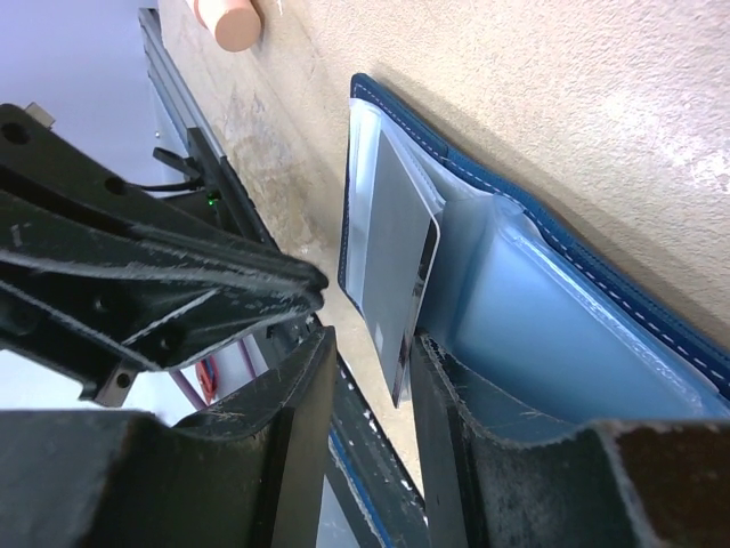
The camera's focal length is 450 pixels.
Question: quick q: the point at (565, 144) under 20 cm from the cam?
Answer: Yes

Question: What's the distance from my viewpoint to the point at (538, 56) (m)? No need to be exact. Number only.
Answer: 0.10

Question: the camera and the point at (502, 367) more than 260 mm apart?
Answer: No

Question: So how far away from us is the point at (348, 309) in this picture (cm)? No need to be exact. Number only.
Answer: 23

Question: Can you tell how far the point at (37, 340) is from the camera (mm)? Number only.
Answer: 162

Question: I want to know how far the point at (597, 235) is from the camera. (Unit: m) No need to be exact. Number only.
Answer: 0.10

